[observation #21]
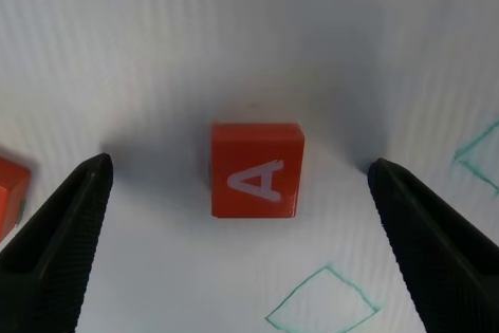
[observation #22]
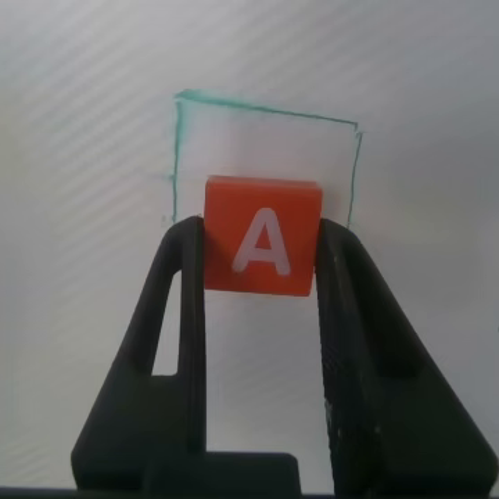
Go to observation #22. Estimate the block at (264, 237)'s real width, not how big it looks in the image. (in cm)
2.8

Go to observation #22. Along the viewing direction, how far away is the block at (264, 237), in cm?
11.4

